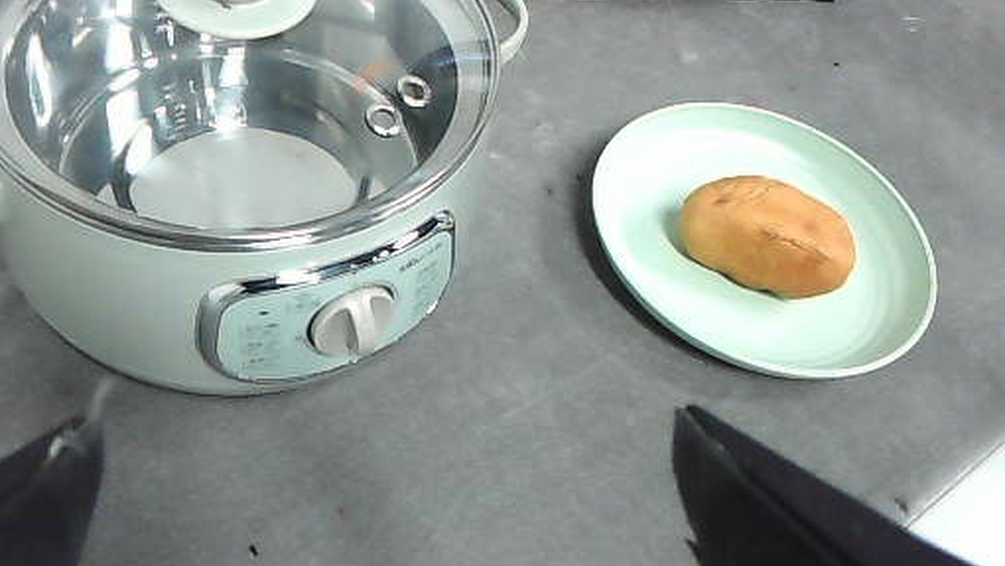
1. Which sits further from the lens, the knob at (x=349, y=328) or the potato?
The potato
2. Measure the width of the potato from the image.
6 cm
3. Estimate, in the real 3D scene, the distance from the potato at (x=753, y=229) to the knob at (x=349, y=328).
25 cm
